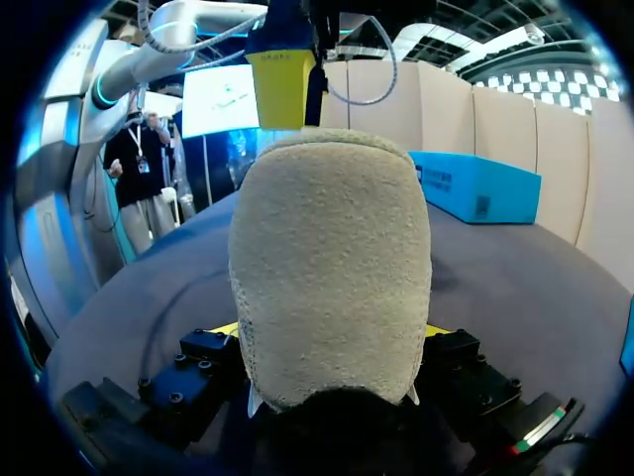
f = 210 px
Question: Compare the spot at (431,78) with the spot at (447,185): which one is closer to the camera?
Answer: The spot at (447,185).

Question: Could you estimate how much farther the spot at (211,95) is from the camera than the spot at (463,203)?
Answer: Approx. 32.8 inches.

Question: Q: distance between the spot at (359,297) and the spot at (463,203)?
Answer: Approx. 16.9 inches.

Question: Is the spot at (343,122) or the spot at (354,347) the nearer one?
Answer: The spot at (354,347).

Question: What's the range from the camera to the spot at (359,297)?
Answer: Approx. 2.1 inches.

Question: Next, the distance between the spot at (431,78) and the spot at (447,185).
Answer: Approx. 68.8 inches.

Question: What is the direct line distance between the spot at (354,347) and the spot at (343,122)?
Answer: Approx. 78.3 inches.

